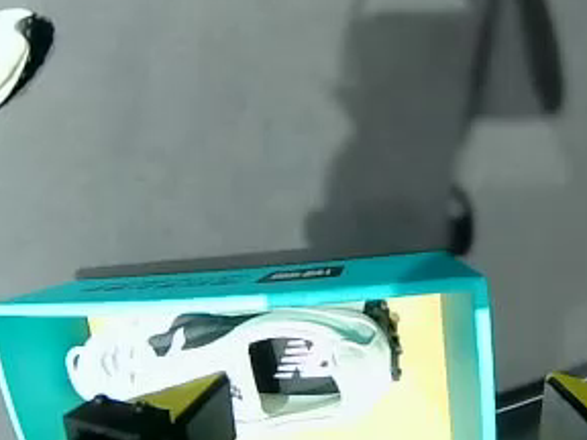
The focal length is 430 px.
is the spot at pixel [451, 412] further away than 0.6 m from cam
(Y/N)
N.
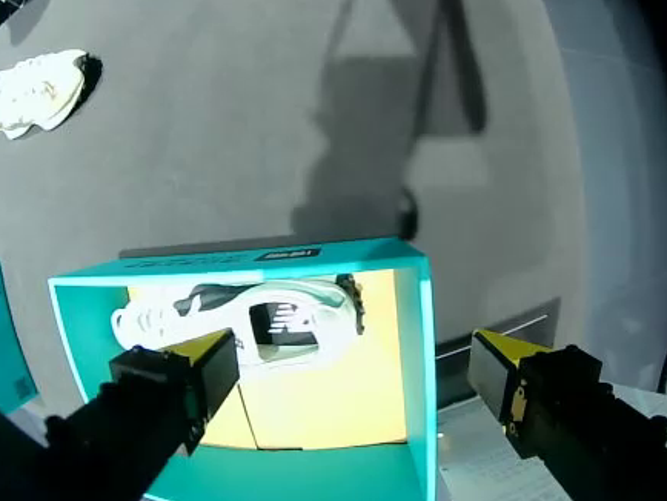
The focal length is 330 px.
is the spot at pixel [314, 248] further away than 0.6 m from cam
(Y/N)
N.
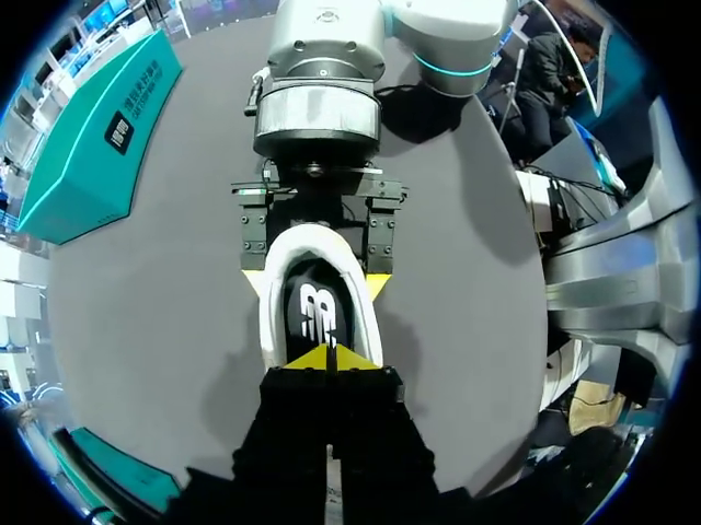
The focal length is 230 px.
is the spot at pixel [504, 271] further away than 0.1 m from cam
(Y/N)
Y.
